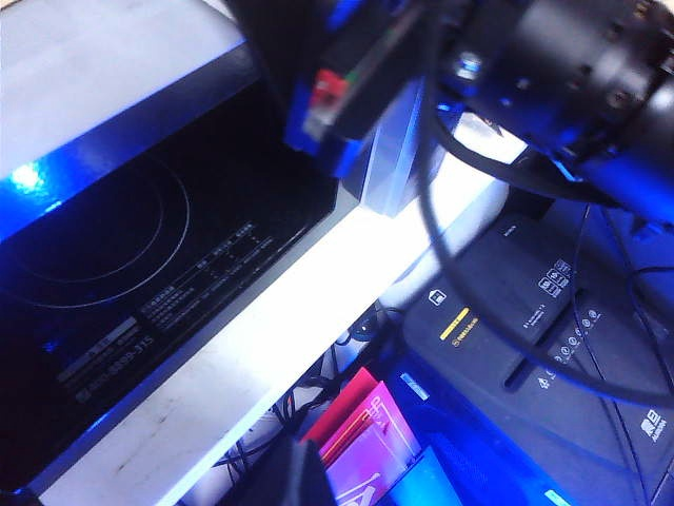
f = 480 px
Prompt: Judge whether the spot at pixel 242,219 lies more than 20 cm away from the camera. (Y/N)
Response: Y

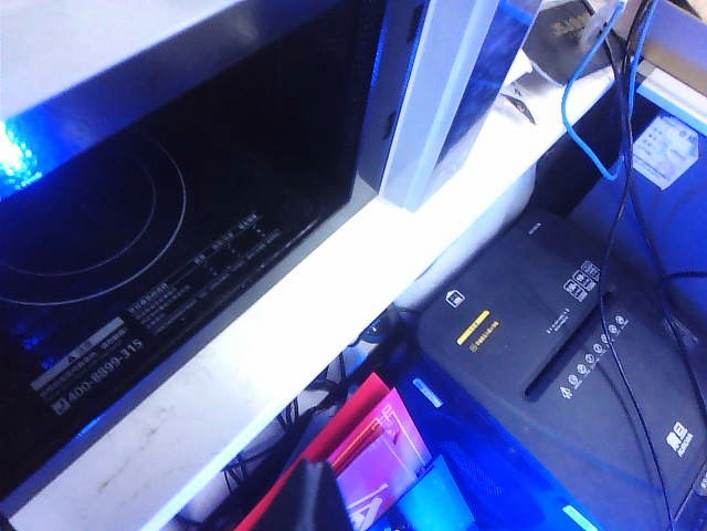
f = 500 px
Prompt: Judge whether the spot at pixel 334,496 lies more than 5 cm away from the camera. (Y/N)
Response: Y

